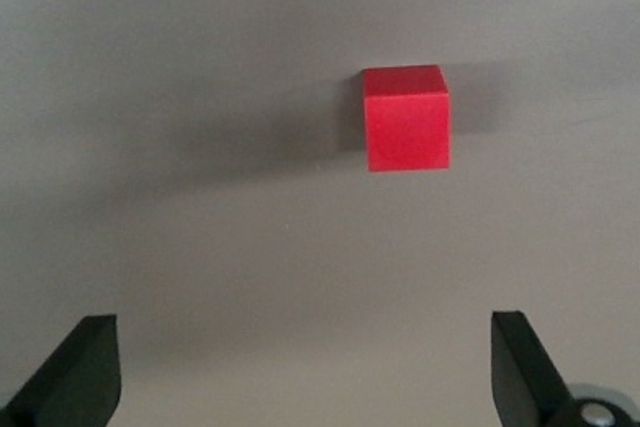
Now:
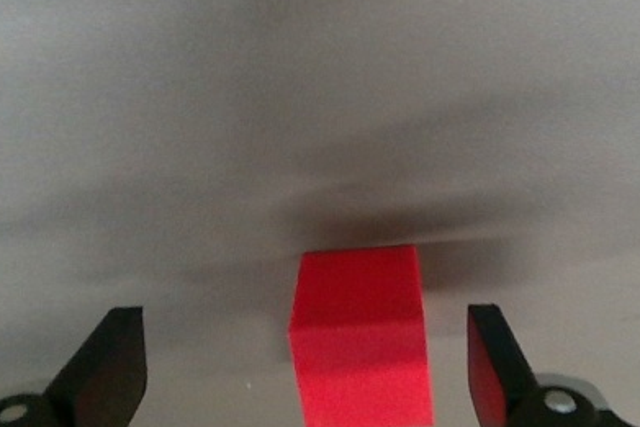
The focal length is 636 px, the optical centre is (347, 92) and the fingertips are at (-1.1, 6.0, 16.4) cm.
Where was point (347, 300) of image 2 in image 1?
[399, 85]
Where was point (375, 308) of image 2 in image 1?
[418, 89]
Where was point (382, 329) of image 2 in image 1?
[423, 98]
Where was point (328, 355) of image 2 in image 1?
[387, 114]
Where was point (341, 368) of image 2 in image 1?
[395, 124]
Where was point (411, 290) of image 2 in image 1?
[440, 83]
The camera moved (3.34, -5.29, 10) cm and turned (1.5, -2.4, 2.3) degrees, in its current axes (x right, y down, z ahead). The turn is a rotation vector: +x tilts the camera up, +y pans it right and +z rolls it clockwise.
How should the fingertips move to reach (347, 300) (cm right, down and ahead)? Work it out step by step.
Same point in image 1: (399, 85)
Lens distortion: small
With the camera's turn undone = (399, 85) rotated by (-1.5, 2.4, -2.3) degrees = (426, 99)
Parallax in y = 99 - 300 = -201 px
Pixels from centre = 99 - 92 = 7 px
Depth = (focal length * move down - pixels from centre * move ahead) / parallax = (636 * (-5.29) - 7 * 10) / (-201) = (-3364.44 - 70) / (-201) = -3434.44 / (-201) = 17.1 cm
Right of the camera = (x - centre x) * depth / focal length = (347 - 347) * 17.1 / 636 = 0.0 cm
Down from the camera = (y - centre y) * depth / focal length = (300 - 92) * 17.1 / 636 = 5.6 cm
Offset = (right, down, depth) - fingertips = (0.0, 5.6, 17.1) - (-1.1, 6.0, 16.4) = (1.1, -0.4, 0.7) cm
Between the fingers? maybe
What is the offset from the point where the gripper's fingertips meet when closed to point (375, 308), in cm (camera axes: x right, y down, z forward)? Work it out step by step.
Same point in image 1: (418, 89)
Lens distortion: small
With the camera's turn undone = (418, 89) rotated by (-1.5, 2.4, -2.3) degrees = (445, 102)
Parallax in y = 102 - 308 = -206 px
Pixels from centre = 102 - 92 = 10 px
Depth = (focal length * move down - pixels from centre * move ahead) / parallax = (636 * (-5.29) - 10 * 10) / (-206) = (-3364.44 - 100) / (-206) = -3464.44 / (-206) = 16.8 cm
Right of the camera = (x - centre x) * depth / focal length = (375 - 347) * 16.8 / 636 = 0.7 cm
Down from the camera = (y - centre y) * depth / focal length = (308 - 92) * 16.8 / 636 = 5.7 cm
Offset = (right, down, depth) - fingertips = (0.7, 5.7, 16.8) - (-1.1, 6.0, 16.4) = (1.8, -0.3, 0.4) cm
Between the fingers? yes
